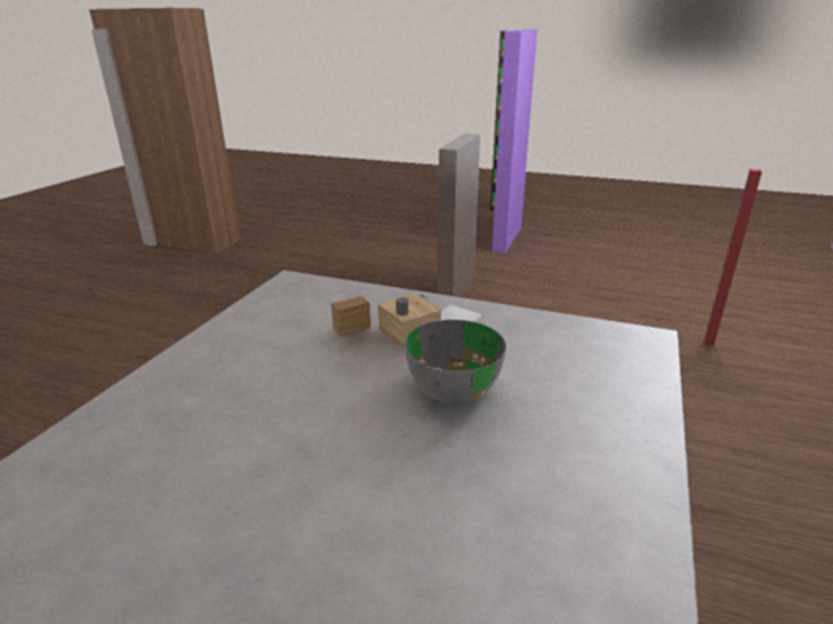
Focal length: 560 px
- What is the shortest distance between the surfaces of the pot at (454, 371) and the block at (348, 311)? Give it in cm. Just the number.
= 17
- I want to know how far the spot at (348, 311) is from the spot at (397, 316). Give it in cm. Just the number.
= 11
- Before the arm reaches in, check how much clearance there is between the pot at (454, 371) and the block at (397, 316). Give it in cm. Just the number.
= 6
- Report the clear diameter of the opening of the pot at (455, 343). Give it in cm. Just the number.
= 17
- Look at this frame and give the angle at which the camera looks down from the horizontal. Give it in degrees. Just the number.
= 27
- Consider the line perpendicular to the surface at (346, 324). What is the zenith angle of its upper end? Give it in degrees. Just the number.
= 89
